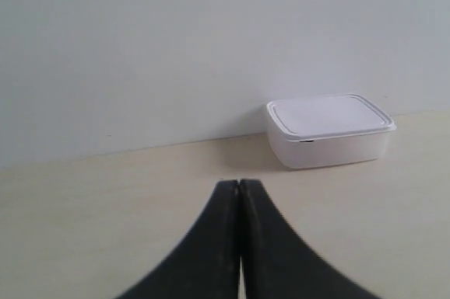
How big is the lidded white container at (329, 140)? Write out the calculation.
Physical span ≈ 19.4 cm
Opposite edges: (268, 136), (395, 125)
Apparent span = √((395 - 268)² + (136 - 125)²) = 127 px
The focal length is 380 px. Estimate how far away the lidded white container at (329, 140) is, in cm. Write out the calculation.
Depth = focal length × physical span / apparent span = 380 × 19.4 / 127 = 58.0 cm
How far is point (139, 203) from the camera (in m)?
0.53
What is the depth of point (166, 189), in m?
0.56
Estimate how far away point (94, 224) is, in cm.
49.7
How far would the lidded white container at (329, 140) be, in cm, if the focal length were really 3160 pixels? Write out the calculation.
Depth = focal length × physical span / apparent span = 3160 × 19.4 / 127 = 482.7 cm
